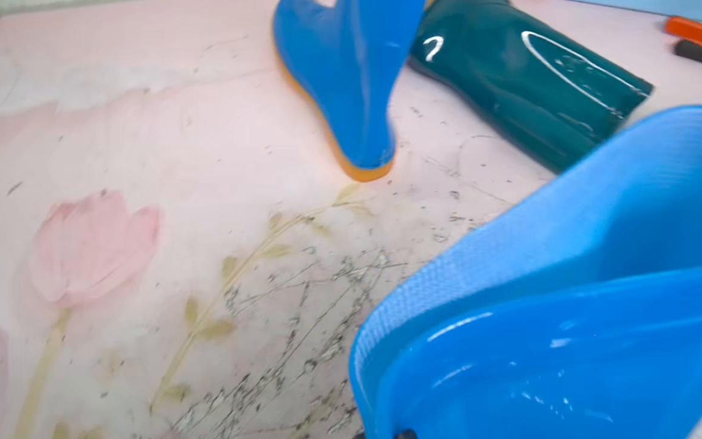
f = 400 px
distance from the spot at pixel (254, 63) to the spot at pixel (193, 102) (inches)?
approximately 3.3 inches
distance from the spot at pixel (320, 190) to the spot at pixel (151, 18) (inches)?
approximately 13.0 inches
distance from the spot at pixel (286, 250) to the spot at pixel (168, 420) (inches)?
approximately 5.9 inches
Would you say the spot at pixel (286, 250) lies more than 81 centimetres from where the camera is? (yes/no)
no
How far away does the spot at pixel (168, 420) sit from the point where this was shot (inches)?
approximately 12.2 inches
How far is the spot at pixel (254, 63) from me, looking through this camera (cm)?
approximately 49.4 centimetres
